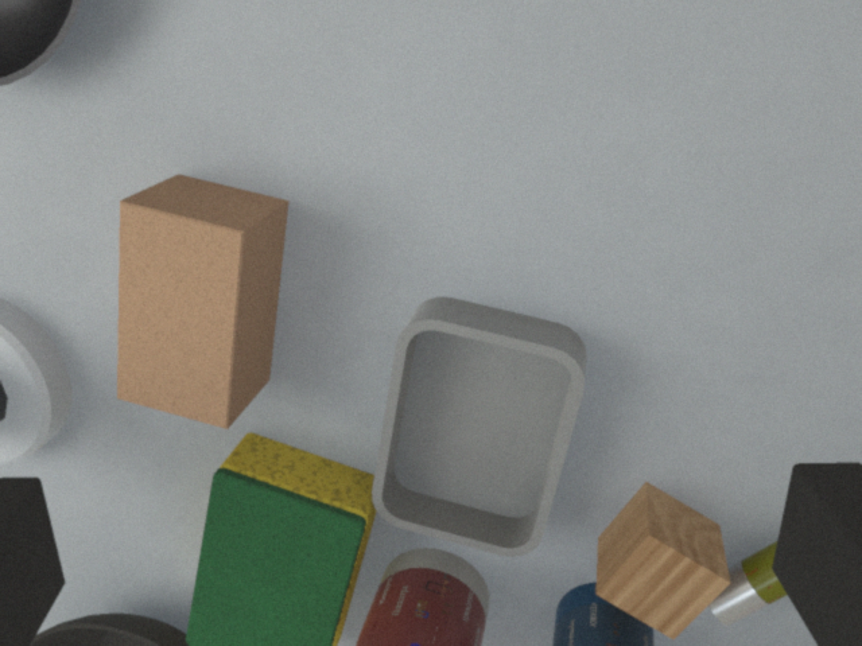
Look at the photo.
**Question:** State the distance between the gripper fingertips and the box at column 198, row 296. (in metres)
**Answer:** 0.225 m

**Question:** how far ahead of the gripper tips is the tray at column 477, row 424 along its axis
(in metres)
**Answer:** 0.222 m

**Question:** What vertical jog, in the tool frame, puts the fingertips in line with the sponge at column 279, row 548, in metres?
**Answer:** 0.172 m down

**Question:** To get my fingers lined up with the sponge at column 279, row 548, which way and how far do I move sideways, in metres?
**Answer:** 0.064 m to the left

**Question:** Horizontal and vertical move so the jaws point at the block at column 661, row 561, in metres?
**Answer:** 0.100 m to the right, then 0.150 m down

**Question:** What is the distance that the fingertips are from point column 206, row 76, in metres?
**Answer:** 0.269 m

